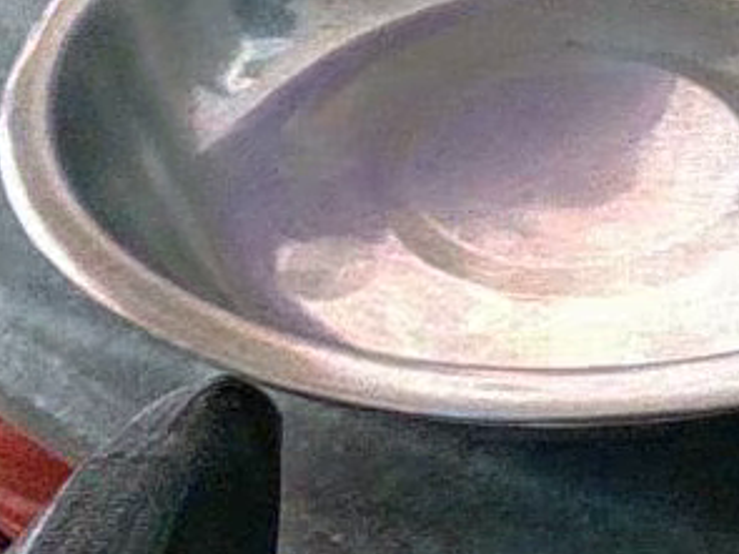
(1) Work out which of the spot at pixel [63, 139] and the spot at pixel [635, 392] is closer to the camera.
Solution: The spot at pixel [635, 392]
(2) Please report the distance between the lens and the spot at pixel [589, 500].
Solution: 106 mm
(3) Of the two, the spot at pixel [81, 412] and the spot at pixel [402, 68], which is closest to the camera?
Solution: The spot at pixel [81, 412]
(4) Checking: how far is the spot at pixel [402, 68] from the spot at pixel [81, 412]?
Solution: 75 mm
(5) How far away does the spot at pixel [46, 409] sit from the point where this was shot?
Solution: 136 mm
